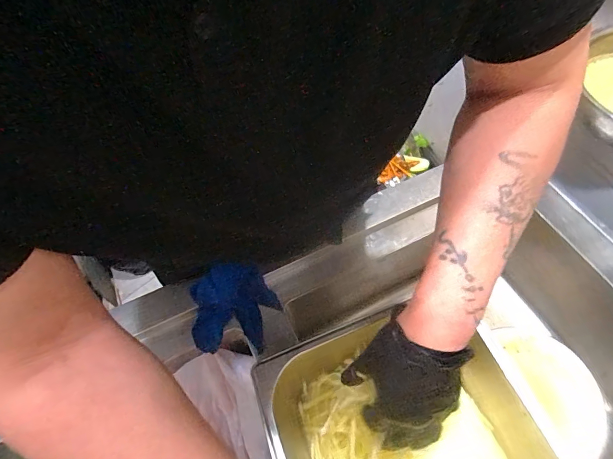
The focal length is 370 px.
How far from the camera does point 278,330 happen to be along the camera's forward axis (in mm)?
580

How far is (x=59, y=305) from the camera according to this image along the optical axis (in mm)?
240

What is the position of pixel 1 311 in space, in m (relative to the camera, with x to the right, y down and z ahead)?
(-0.171, 0.046, 0.211)

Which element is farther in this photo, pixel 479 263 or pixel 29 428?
pixel 479 263

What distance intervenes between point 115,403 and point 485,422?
413 millimetres

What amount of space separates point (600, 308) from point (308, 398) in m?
0.524

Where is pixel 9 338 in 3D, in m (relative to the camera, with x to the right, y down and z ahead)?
(-0.173, 0.064, 0.219)

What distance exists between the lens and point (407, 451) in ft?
1.291

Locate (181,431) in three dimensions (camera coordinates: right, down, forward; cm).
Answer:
(-9.3, 15.1, 27.7)

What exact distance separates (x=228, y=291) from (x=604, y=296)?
0.620 metres

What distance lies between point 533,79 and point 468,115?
0.056 m

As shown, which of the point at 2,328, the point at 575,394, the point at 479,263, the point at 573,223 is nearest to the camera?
the point at 2,328

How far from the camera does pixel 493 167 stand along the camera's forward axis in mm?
300

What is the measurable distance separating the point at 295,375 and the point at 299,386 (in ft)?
0.049

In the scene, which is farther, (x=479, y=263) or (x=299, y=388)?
(x=299, y=388)

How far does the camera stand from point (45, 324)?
23.4 centimetres

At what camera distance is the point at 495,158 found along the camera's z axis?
29.9cm

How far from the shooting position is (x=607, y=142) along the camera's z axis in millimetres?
637

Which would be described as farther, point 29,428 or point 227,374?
point 227,374

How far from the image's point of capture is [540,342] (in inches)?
23.75

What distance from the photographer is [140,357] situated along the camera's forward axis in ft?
0.920

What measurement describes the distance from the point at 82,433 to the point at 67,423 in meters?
0.012

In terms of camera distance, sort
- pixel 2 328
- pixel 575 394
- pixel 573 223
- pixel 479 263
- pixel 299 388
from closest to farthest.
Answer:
pixel 2 328, pixel 479 263, pixel 299 388, pixel 575 394, pixel 573 223
